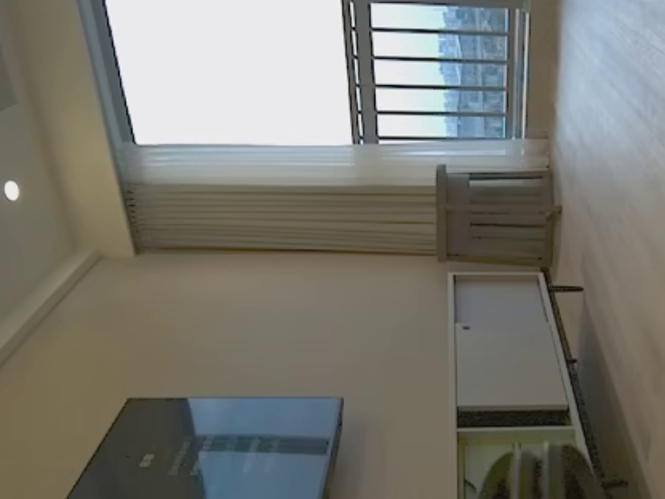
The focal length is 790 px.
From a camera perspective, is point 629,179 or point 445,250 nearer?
point 629,179

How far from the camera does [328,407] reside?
2714 mm

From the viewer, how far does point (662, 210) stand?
1772mm

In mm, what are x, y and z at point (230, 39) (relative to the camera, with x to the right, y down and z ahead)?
(-494, -1089, 4575)

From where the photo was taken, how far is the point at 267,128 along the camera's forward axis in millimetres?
4661

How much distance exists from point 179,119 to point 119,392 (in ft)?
6.633

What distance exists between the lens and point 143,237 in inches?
179.78

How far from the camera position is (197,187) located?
4364mm

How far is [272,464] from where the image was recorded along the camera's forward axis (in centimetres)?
246.3

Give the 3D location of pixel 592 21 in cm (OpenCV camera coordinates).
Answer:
(89.3, -79.5, 271.9)

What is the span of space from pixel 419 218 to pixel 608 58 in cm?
167.6

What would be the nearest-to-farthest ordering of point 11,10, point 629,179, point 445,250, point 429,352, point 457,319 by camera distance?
point 629,179 < point 457,319 < point 429,352 < point 445,250 < point 11,10

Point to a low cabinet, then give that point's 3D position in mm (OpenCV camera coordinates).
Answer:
(504, 351), at (507, 303, 2323)

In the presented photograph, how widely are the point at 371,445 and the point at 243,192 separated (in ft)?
6.557

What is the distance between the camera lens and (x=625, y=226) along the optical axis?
85.48 inches

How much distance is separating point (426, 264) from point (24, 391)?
1.749 m

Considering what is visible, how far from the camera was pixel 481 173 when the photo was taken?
3774mm

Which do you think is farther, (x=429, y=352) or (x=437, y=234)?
(x=437, y=234)
